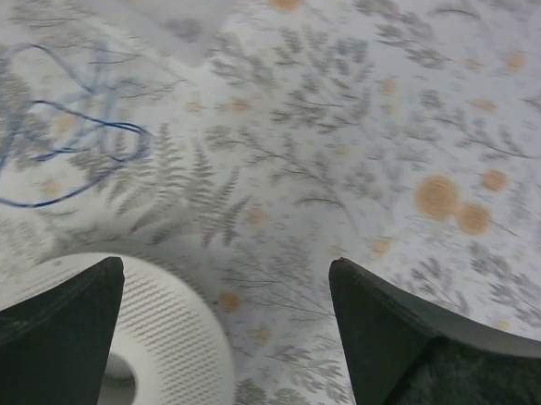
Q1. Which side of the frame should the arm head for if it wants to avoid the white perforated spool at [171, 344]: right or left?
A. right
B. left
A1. A. right

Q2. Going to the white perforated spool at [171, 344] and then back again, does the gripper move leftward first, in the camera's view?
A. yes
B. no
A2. A. yes

